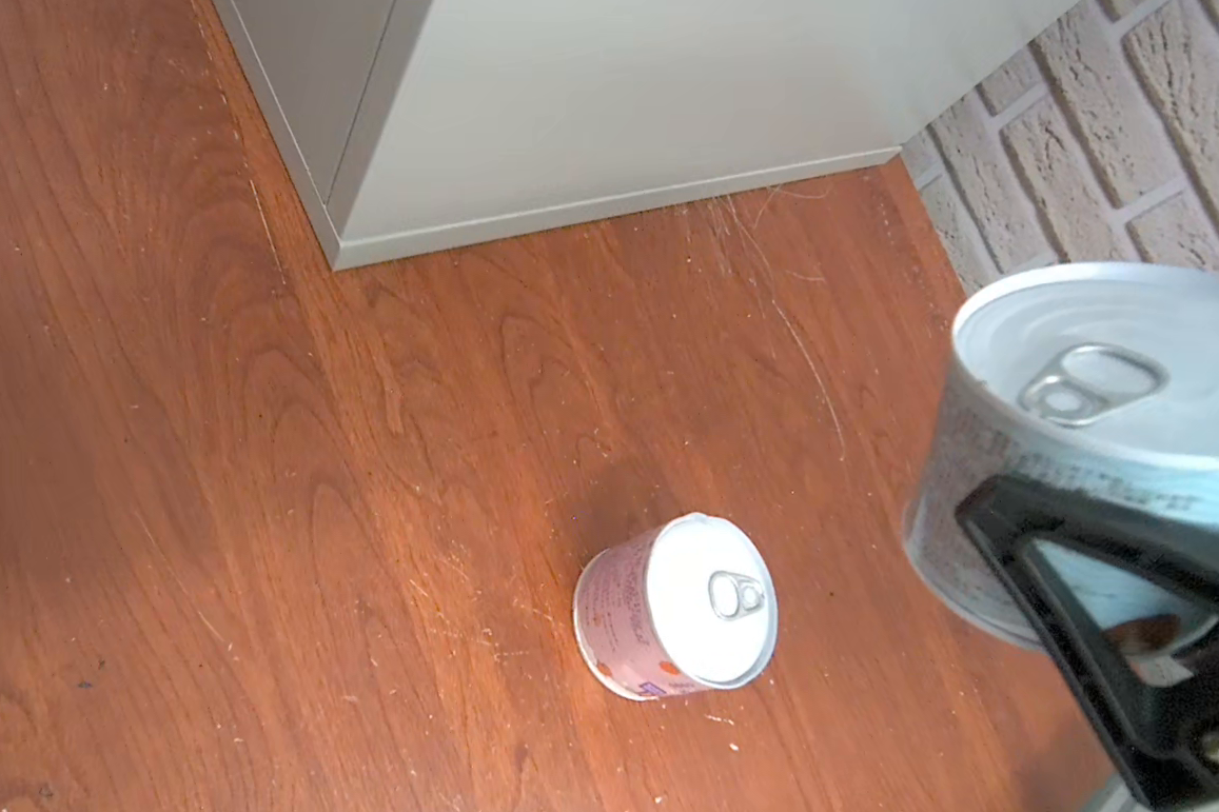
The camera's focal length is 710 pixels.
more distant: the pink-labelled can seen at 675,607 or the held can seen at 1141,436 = The pink-labelled can
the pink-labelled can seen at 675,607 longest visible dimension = 9.7 centimeters
